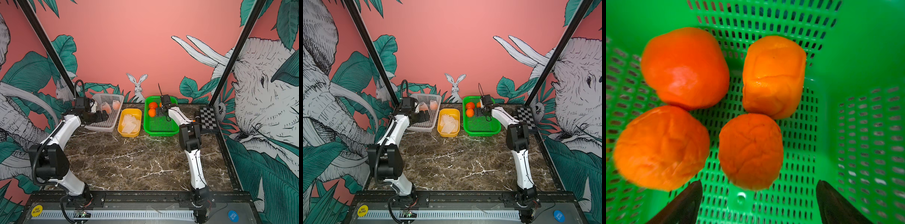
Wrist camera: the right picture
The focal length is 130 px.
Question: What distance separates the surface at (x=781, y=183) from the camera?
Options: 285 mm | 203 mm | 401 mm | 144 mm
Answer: 144 mm

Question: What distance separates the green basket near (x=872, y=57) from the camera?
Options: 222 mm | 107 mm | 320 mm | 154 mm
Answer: 107 mm

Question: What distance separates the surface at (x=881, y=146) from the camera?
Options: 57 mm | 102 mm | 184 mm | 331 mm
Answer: 102 mm

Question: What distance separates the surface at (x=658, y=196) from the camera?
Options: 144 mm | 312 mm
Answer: 144 mm

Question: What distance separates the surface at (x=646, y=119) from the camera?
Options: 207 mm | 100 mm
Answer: 100 mm

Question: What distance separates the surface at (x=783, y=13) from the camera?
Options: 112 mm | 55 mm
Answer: 112 mm

